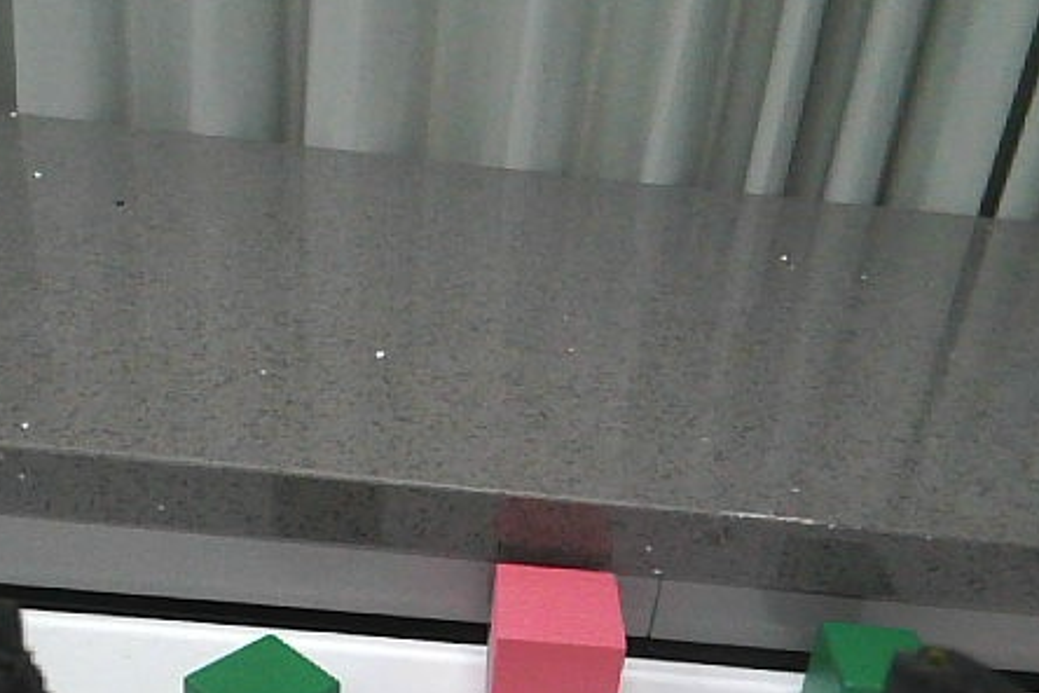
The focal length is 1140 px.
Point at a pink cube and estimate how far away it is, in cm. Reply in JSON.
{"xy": [558, 649], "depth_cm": 51.6}
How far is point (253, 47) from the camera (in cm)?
109.3
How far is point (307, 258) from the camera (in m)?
0.823
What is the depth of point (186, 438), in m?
0.574
